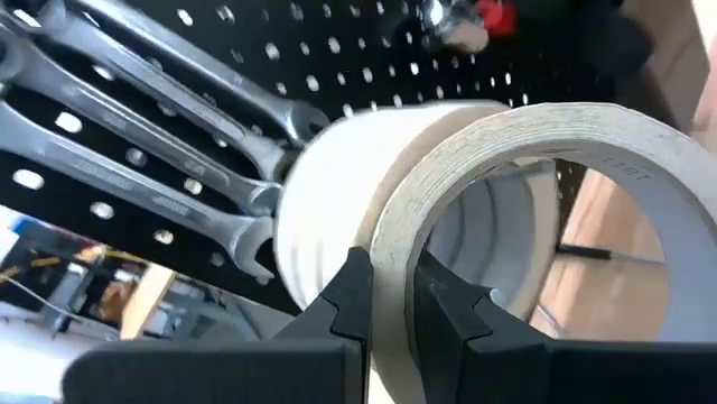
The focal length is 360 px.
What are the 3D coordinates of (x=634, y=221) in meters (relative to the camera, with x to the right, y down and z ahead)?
(0.239, 0.014, 0.313)

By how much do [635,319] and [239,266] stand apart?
0.300 m

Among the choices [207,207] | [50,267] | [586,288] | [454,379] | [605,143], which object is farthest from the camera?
[50,267]

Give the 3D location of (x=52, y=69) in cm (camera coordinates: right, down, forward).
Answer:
(-10.8, -4.8, 12.6)

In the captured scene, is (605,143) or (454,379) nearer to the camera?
(454,379)

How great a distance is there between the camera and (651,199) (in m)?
0.114

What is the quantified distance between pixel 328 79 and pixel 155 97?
0.261 ft

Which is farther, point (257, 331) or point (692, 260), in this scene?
point (257, 331)

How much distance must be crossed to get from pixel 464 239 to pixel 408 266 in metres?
0.073

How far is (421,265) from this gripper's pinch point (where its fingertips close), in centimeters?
1.7

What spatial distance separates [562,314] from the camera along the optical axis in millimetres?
321

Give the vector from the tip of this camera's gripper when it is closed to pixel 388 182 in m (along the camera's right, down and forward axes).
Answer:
(-0.002, -0.026, 0.002)

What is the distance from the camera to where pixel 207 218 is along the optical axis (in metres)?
0.150

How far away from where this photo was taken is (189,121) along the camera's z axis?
5.88 inches

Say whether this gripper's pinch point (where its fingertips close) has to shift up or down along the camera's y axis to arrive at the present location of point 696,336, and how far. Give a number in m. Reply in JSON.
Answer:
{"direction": "down", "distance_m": 0.023}

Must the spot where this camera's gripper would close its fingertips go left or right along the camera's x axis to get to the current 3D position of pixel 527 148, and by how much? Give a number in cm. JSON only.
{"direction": "right", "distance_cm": 3.7}

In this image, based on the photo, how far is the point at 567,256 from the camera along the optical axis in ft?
1.125

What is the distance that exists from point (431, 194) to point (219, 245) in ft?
0.348

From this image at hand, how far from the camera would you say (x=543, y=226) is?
0.161m

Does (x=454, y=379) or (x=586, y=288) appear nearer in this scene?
(x=454, y=379)

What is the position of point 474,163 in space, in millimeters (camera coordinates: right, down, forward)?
(31, -12, 101)

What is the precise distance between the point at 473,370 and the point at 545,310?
1.059ft

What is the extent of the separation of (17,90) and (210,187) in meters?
0.071

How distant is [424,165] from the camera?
103mm

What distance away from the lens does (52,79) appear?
0.126 m

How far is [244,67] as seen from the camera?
0.164 meters

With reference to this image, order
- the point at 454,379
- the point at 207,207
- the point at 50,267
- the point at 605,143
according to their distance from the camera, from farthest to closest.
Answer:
the point at 50,267 → the point at 207,207 → the point at 605,143 → the point at 454,379
